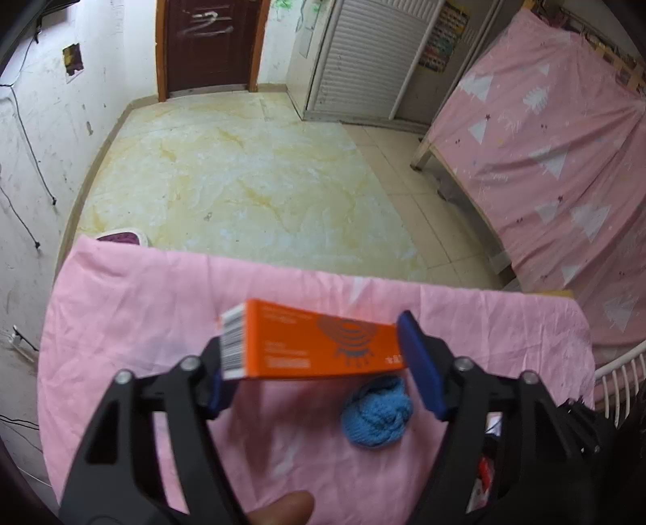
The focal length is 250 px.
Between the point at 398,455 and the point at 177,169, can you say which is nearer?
the point at 398,455

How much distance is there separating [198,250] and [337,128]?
1.345 m

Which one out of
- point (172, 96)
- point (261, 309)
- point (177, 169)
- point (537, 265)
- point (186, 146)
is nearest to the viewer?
point (261, 309)

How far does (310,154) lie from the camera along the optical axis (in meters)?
1.443

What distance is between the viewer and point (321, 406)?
10.9 centimetres

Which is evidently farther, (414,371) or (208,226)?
(208,226)

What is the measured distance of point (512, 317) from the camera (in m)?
0.165

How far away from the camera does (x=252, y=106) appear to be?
1.645m

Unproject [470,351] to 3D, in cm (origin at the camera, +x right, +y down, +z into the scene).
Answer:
(10.1, 6.7, 14.4)

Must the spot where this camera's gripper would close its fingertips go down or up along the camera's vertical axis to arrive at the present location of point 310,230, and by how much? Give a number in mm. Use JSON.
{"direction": "up", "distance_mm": 149}

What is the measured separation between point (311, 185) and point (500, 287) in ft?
4.086

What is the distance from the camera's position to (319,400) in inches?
4.35

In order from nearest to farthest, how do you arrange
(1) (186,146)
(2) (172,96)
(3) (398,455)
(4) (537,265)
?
(3) (398,455) → (4) (537,265) → (1) (186,146) → (2) (172,96)

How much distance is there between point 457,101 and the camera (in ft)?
3.751

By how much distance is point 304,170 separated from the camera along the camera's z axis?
53.24 inches

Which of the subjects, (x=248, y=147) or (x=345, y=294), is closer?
(x=345, y=294)

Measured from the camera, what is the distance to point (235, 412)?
97 mm

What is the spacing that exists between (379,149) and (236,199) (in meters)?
1.104

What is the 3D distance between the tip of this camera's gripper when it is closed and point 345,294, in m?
0.020

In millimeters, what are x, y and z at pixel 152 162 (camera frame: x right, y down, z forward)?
(-1033, -552, 1135)

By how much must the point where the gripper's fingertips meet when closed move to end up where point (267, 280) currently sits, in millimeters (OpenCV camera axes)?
(-32, -21, 3)

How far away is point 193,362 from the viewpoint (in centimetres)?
7.3

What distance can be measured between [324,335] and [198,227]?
109.0 centimetres

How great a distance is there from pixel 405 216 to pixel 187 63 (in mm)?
2100

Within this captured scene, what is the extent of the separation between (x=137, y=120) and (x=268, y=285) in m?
2.166

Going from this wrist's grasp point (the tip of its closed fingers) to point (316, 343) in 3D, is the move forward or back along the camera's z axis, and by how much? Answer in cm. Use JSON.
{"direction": "back", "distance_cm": 4.9}

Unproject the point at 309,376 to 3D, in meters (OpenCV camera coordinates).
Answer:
(-0.005, 0.039, 0.074)
